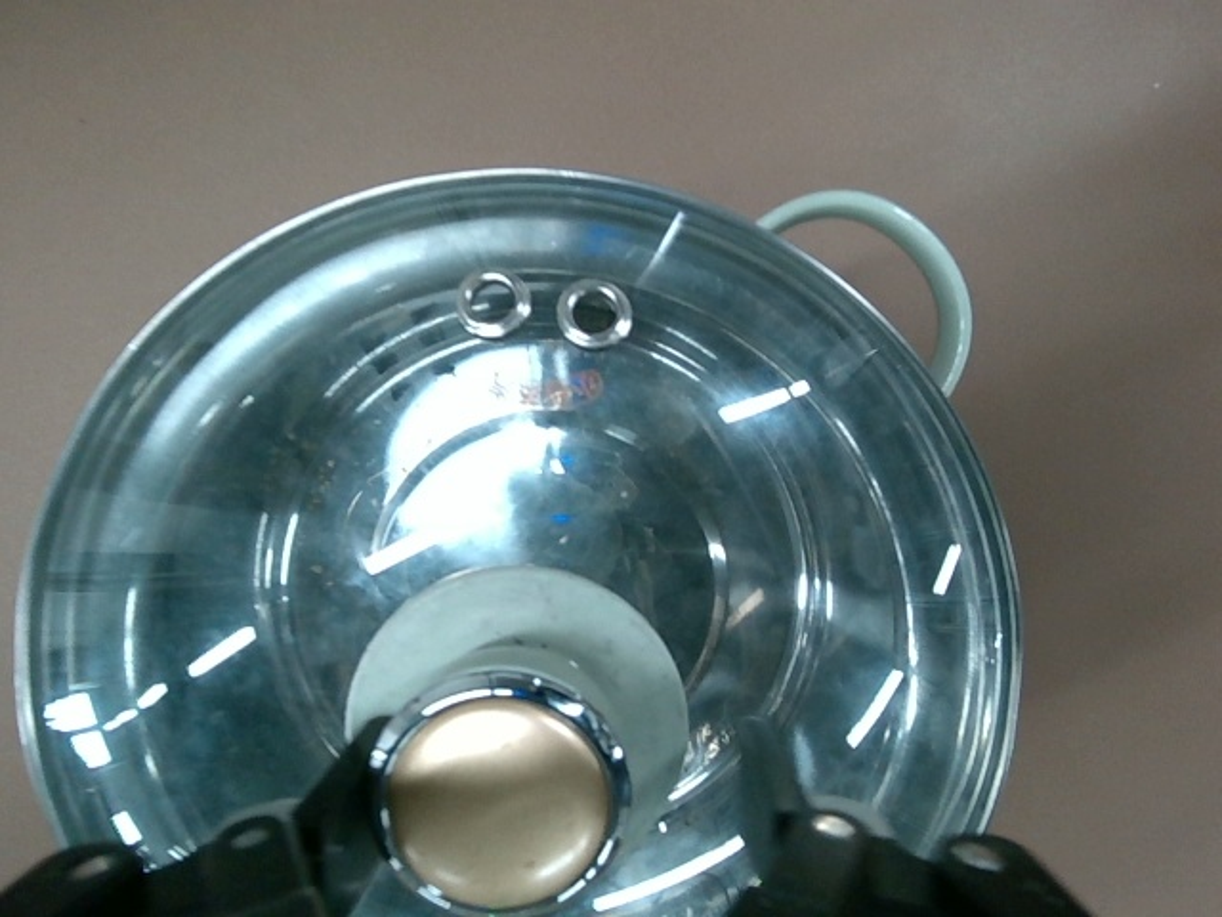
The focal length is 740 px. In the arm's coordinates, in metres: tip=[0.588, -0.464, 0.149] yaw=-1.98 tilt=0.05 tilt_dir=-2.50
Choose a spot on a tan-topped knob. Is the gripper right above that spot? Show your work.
Tan-topped knob: pixel (503, 801)
Spot straight below the gripper: (570, 746)
Error right in the picture ≈ -0.010 m
Error up in the picture ≈ 0.011 m (as if seen from straight overhead; perspective puts the point's pixel below the landing spot)
Picture right, in the arm's axes = (cos(yaw), sin(yaw)) = (cos(-1.98), sin(-1.98)) = (-0.398, -0.917)
Picture up, in the arm's axes = (-sin(yaw), cos(yaw)) = (0.917, -0.398)
Move = error right × picture right + error up × picture up = -0.010 × (-0.398, -0.917) + 0.011 × (0.917, -0.398) = (0.014, 0.005) m
Target = tip + move = (0.588, -0.464) + (0.014, 0.005) = (0.602, -0.459) m
Distance to move = √(0.014² + 0.005²) = 0.015 m
Lined up (within 0.02 m)? 0.015 < 0.02, so yes
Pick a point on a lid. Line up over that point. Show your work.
Lid: pixel (573, 440)
Spot straight below the gripper: (570, 746)
Error right in the picture ≈ 0.002 m
Error up in the picture ≈ 0.065 m
Picture right, in the arm's axes = (cos(yaw), sin(yaw)) = (cos(-1.98), sin(-1.98)) = (-0.398, -0.917)
Picture up, in the arm's axes = (-sin(yaw), cos(yaw)) = (0.917, -0.398)
Move = error right × picture right + error up × picture up = 0.002 × (-0.398, -0.917) + 0.065 × (0.917, -0.398) = (0.059, -0.028) m
Target = tip + move = (0.588, -0.464) + (0.059, -0.028) = (0.647, -0.492) m
Distance to move = √(0.059² + (-0.028)²) = 0.065 m
Lined up before the move (within 0.02 m)? 0.065 ≥ 0.02, so no
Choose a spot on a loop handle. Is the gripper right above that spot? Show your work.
Loop handle: pixel (919, 253)
Spot straight below the gripper: (570, 746)
Error right in the picture ≈ 0.108 m
Error up in the picture ≈ 0.119 m
Picture right, in the arm's axes = (cos(yaw), sin(yaw)) = (cos(-1.98), sin(-1.98)) = (-0.398, -0.917)
Picture up, in the arm's axes = (-sin(yaw), cos(yaw)) = (0.917, -0.398)
Move = error right × picture right + error up × picture up = 0.108 × (-0.398, -0.917) + 0.119 × (0.917, -0.398) = (0.066, -0.146) m
Target = tip + move = (0.588, -0.464) + (0.066, -0.146) = (0.654, -0.610) m
Distance to move = √(0.066² + (-0.146)²) = 0.160 m
Lined up (within 0.02 m)? 0.160 ≥ 0.02, so no
